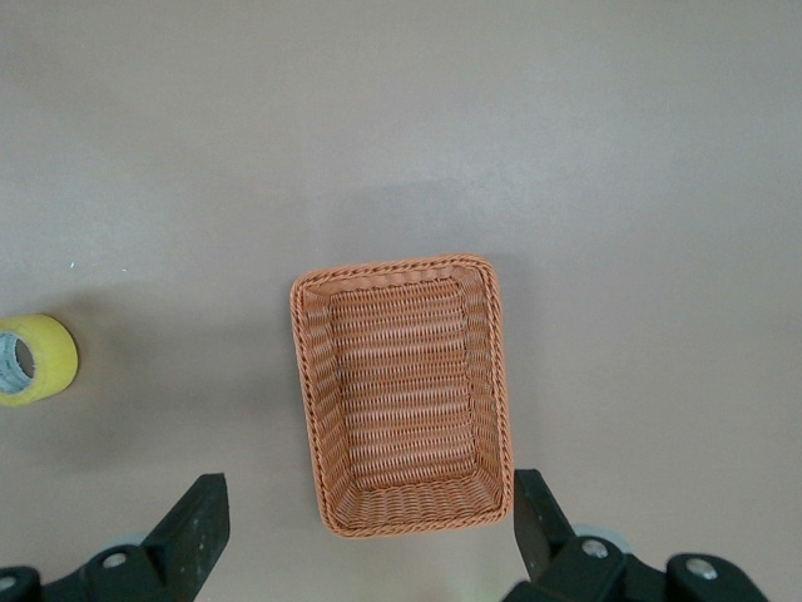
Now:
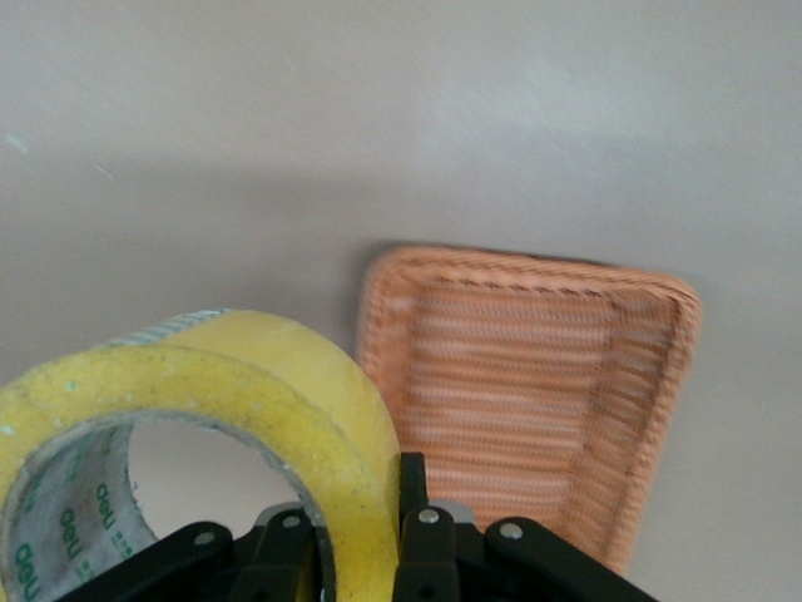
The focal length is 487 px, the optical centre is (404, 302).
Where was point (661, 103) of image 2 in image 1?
[447, 156]
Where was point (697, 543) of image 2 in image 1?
[581, 449]
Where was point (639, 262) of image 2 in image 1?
[468, 253]
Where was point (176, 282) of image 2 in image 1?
[178, 330]
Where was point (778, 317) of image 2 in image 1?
[572, 270]
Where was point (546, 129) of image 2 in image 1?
[384, 186]
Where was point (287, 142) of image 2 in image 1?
[231, 228]
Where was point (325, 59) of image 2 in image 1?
[244, 176]
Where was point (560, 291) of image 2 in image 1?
[421, 282]
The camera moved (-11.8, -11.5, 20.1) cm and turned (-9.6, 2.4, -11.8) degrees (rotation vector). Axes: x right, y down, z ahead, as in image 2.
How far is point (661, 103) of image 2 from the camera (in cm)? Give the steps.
Same point in image 1: (447, 156)
Lens distortion: small
Corrected for the turn = (447, 156) rotated by (9.6, -2.4, 11.8) degrees = (468, 74)
Shift in x = 468 − 661 = -193 px
Pixels from centre = 468 − 404 = 64 px
Depth = (focal length × move right − pixels from centre × move ahead) / shift = (487 × (-11.8) − 64 × 20.1) / (-193) = (-5746.6 − 1286.4) / (-193) = -7033 / (-193) = 36.4 cm
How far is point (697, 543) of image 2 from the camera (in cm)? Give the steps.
Same point in image 1: (581, 449)
Lens distortion: small
Corrected for the turn = (581, 449) rotated by (9.6, -2.4, 11.8) degrees = (528, 392)
Shift in x = 528 − 697 = -169 px
Pixels from centre = 528 − 404 = 124 px
Depth = (focal length × move right − pixels from centre × move ahead) / shift = (487 × (-11.8) − 124 × 20.1) / (-169) = (-5746.6 − 2492.4) / (-169) = -8239 / (-169) = 48.8 cm
